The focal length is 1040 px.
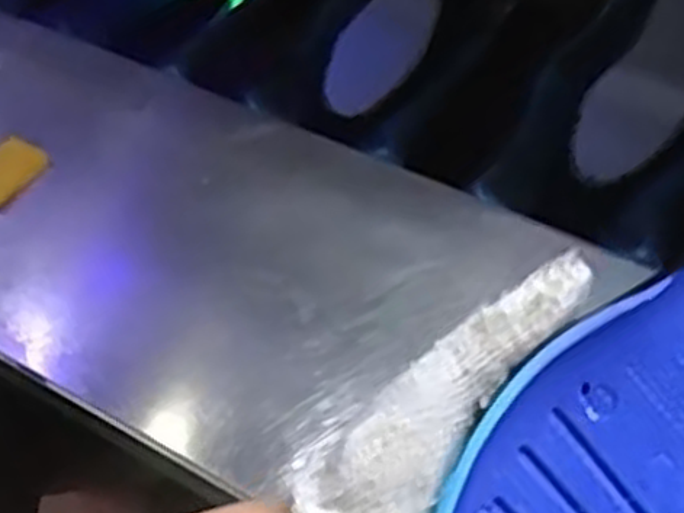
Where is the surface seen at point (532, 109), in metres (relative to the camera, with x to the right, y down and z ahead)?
(0.141, -0.109, 0.770)

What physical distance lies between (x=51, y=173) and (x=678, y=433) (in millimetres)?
500

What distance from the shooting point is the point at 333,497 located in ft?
1.076

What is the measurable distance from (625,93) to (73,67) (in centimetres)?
39.8

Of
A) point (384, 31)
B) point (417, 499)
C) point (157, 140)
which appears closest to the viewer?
point (417, 499)

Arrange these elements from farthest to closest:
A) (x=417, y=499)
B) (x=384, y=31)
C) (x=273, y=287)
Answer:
1. (x=384, y=31)
2. (x=273, y=287)
3. (x=417, y=499)

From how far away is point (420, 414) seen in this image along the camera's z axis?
32.9 centimetres

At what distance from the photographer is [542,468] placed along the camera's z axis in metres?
0.329

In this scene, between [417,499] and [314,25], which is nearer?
[417,499]

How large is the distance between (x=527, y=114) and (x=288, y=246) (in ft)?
0.747

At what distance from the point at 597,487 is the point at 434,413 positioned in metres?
0.056

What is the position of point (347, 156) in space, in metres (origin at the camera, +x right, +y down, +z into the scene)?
(0.004, -0.066, 0.689)

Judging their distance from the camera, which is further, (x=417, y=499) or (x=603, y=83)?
(x=603, y=83)

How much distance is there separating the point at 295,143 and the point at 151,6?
303 mm

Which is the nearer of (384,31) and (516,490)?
(516,490)

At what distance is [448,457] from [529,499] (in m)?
0.029

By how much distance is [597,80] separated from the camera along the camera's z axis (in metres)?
0.745

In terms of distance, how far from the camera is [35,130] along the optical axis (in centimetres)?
73.7

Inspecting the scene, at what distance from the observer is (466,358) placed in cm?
33.1

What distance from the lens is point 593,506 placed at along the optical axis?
1.078ft

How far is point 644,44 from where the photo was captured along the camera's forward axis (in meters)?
0.743

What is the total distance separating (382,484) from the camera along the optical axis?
1.060ft

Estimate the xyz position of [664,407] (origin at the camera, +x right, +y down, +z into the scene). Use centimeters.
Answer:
(10.1, 4.7, 32.9)
